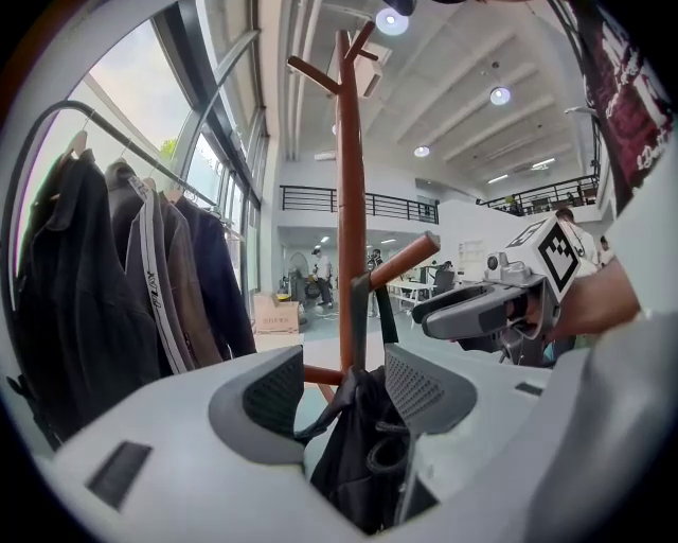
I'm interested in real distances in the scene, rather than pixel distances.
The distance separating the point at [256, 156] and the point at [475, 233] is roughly 6.44 meters.
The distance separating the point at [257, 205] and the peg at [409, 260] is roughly 3.70 meters.
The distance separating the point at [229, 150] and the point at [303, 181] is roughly 3.28 meters.
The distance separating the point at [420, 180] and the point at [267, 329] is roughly 6.63 meters.
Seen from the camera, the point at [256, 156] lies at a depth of 2.86 meters.
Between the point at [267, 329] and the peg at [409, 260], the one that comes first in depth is the peg at [409, 260].
